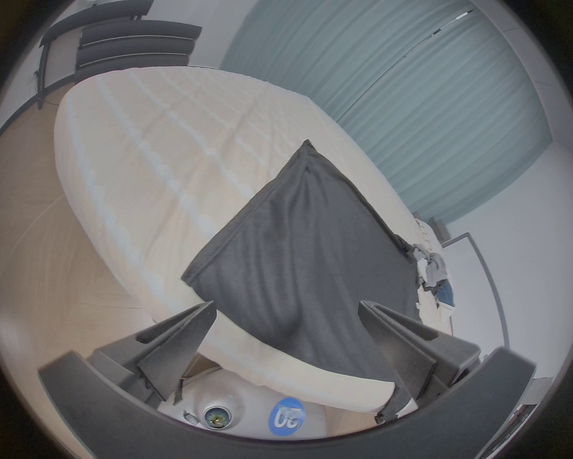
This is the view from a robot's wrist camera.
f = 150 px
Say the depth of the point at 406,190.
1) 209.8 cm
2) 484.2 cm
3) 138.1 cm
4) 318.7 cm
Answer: 3
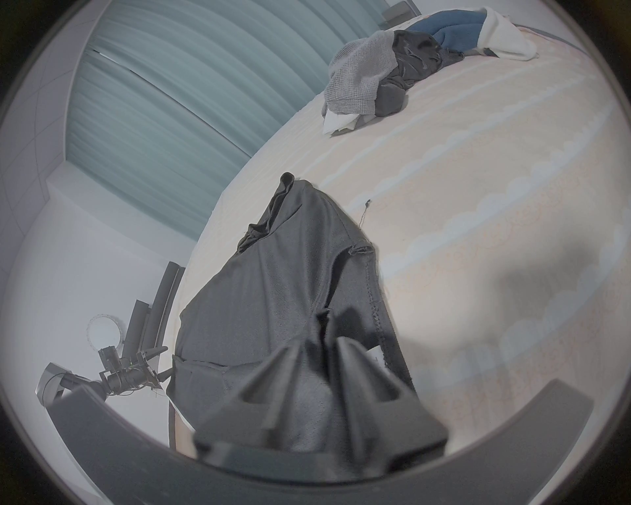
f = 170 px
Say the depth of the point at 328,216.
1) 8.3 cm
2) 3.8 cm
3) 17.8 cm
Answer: 3
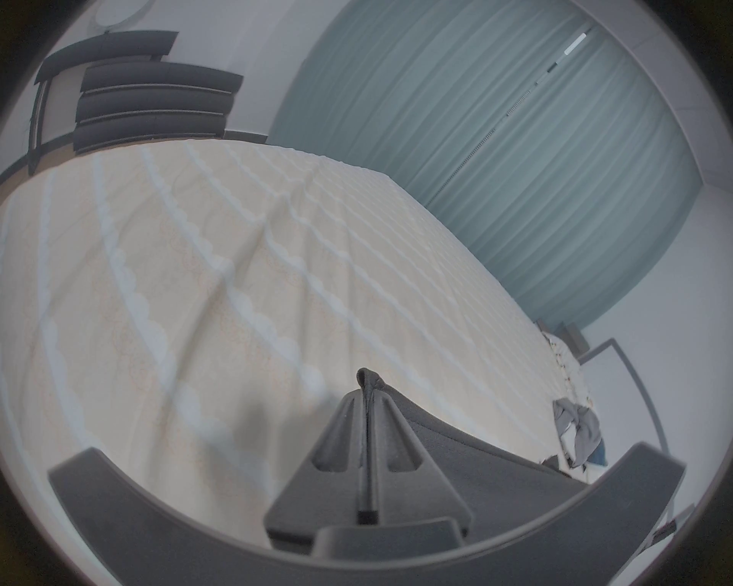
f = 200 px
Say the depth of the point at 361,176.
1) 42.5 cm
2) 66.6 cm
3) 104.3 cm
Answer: 2
